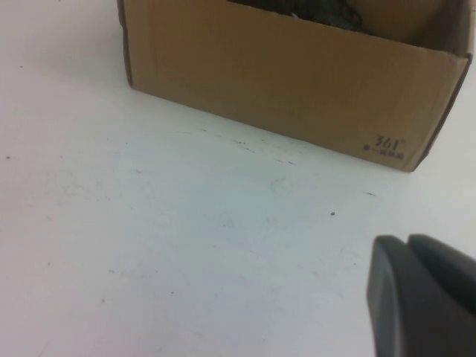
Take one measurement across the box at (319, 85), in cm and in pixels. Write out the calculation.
Actual span ≈ 33.0 cm
Endpoints: (131, 85), (460, 85)
Span in pixels = 460 − 131 = 329 px
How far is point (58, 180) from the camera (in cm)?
39.7
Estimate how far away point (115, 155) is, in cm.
42.6
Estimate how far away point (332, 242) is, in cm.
36.7
